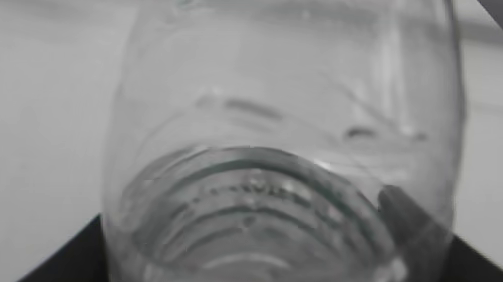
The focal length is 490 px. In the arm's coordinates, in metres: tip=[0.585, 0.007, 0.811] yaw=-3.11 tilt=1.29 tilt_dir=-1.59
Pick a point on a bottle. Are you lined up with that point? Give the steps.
Bottle: at (284, 140)
Where the gripper would land, going straight down: below the image
Gap right in the image ≈ 0.025 m
Gap up in the image ≈ 0.106 m
Image right, in the arm's axes = (cos(yaw), sin(yaw)) = (cos(-3.11), sin(-3.11)) = (-1.000, -0.032)
Image up, in the arm's axes = (-sin(yaw), cos(yaw)) = (0.032, -1.000)
Move = gap right × image right + gap up × image up = 0.025 × (-1.000, -0.032) + 0.106 × (0.032, -1.000) = (-0.022, -0.107) m
Target = tip + move = (0.585, 0.007) + (-0.022, -0.107) = (0.563, -0.100) m
Distance to move = √((-0.022)² + (-0.107)²) = 0.109 m
Lined up (within 0.02 m)? 0.109 ≥ 0.02, so no
